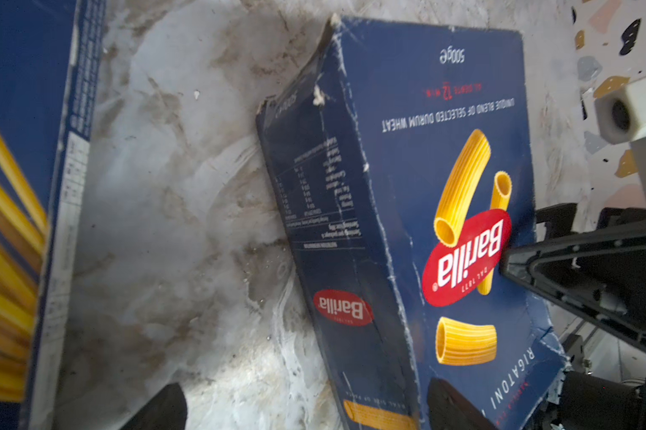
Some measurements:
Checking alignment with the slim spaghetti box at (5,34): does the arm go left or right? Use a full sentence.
To line up with the slim spaghetti box at (5,34), the gripper must shift left.

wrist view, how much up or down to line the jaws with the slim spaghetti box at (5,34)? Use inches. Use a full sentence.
The up/down move of the end effector in its own frame that lines it up with the slim spaghetti box at (5,34) is 3.9 inches up.

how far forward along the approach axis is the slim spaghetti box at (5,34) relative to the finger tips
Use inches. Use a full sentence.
Counting only the direction the gripper points, the slim spaghetti box at (5,34) is ahead of the jaw tips by 1.1 inches.

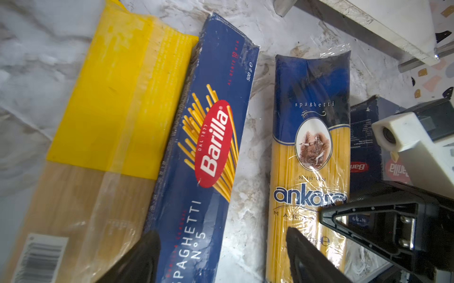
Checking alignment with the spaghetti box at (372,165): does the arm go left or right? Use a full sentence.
To line up with the spaghetti box at (372,165), the gripper must shift right.

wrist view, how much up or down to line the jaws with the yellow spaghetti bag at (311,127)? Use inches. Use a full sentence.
The up/down move of the end effector in its own frame that lines it up with the yellow spaghetti bag at (311,127) is 0.9 inches up.

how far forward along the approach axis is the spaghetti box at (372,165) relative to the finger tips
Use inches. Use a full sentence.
Counting only the direction the gripper points, the spaghetti box at (372,165) is ahead of the jaw tips by 5.1 inches.

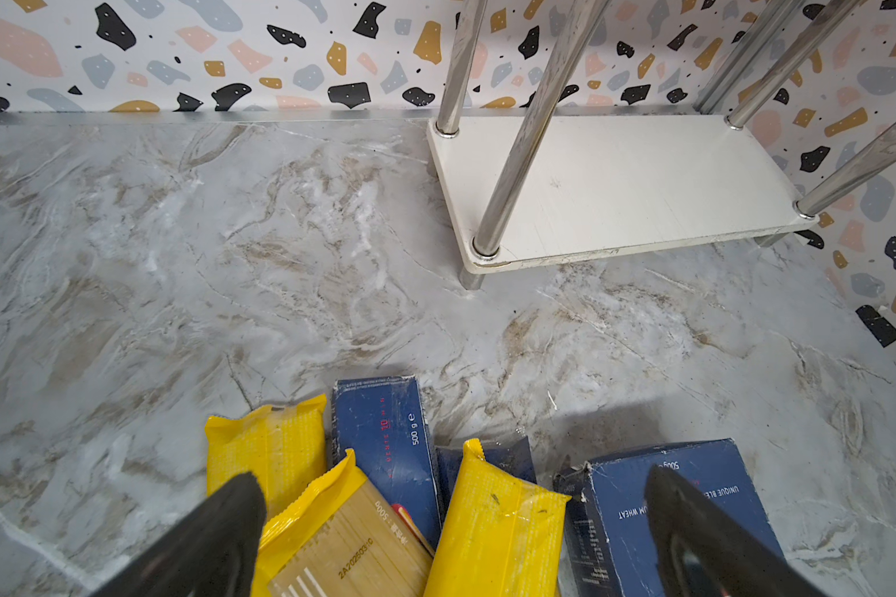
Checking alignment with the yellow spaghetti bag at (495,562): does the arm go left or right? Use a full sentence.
To line up with the yellow spaghetti bag at (495,562), the gripper must shift right.

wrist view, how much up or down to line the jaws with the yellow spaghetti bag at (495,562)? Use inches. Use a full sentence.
The up/down move of the end effector in its own frame that lines it up with the yellow spaghetti bag at (495,562) is 7.5 inches down.

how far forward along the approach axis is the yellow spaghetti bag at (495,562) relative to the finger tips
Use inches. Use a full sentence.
Counting only the direction the gripper points, the yellow spaghetti bag at (495,562) is ahead of the jaw tips by 3.4 inches.

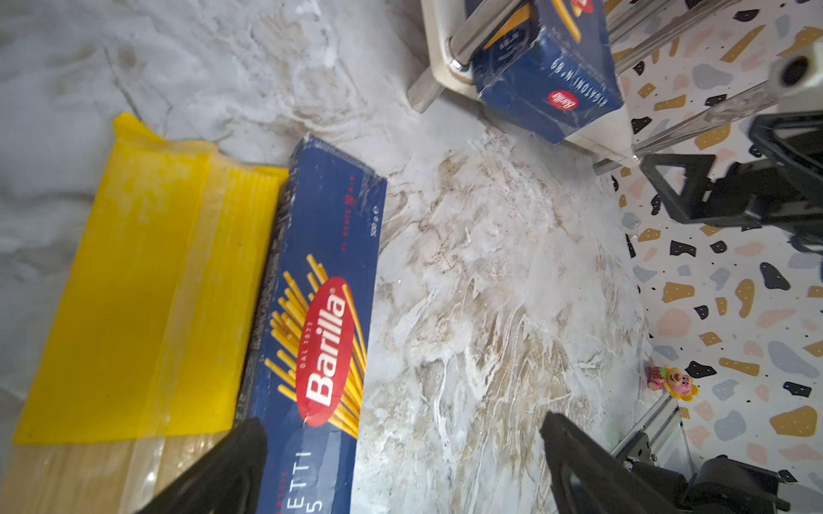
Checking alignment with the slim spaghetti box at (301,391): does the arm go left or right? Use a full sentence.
To line up with the slim spaghetti box at (301,391), the gripper must shift left.

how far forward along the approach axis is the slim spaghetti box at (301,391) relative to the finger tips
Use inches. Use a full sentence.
Counting only the direction the gripper points, the slim spaghetti box at (301,391) is ahead of the jaw tips by 2.3 inches.

